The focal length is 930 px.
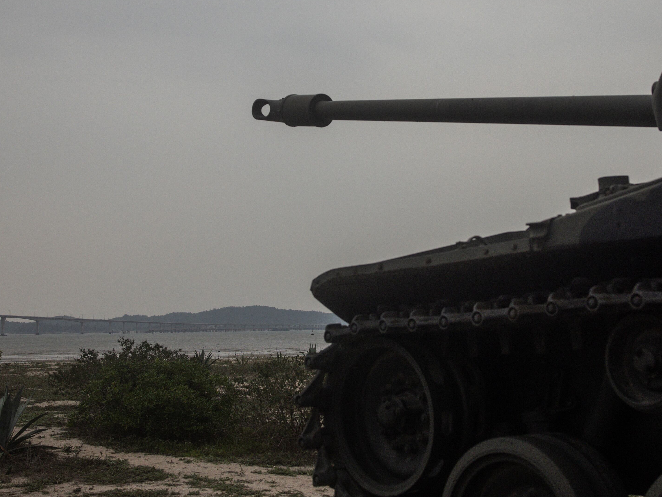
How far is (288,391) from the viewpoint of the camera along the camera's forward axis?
1510 centimetres

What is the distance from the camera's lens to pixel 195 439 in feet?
49.5

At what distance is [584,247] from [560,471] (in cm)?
103

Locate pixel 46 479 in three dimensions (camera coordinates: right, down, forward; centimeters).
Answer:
(-340, 276, 1130)

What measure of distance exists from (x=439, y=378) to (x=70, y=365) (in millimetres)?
20285

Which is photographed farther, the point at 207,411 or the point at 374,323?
the point at 207,411

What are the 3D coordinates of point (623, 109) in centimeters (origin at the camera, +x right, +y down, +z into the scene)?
(203, -96, 641)

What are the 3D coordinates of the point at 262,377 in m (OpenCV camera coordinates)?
(-1.16, 2.16, 15.75)

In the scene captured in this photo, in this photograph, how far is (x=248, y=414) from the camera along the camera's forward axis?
15.8 m

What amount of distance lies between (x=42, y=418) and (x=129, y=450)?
12.7 feet

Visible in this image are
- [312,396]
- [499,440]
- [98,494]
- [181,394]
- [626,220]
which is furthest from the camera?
[181,394]

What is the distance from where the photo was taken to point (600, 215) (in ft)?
12.4

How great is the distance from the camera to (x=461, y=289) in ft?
16.0

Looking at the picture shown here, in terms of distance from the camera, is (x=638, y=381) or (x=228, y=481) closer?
(x=638, y=381)

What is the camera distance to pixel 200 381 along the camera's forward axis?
15.8m

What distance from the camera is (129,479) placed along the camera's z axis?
11428 mm

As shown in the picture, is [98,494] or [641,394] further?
[98,494]

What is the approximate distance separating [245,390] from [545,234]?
15284mm

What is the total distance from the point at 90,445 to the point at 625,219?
1207 cm

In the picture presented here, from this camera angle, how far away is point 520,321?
4156 mm

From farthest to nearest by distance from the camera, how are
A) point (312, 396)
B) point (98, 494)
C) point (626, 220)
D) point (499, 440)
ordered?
point (98, 494) > point (312, 396) > point (499, 440) > point (626, 220)

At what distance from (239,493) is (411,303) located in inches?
246

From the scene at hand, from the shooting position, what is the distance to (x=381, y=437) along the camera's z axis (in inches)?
215
